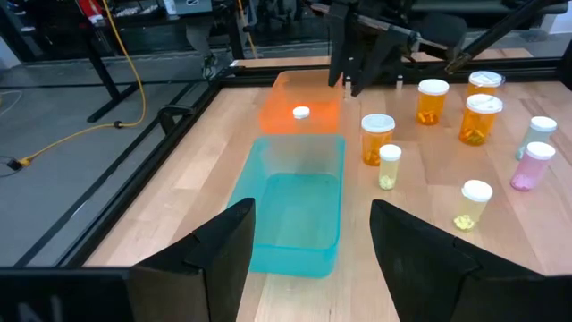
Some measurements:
Checking: how far is pixel 215,156 from my camera right now? (Unit: cm) Roughly is fine.

Estimated at 51 cm.

Check whether pixel 497,238 lies at a greater depth than the orange bin seen at 299,114. Yes or no?

No.

Measure pixel 62,21 to the teal bin seen at 299,210, straight line. (Unit: cm) Roughly is fine.

About 245 cm.

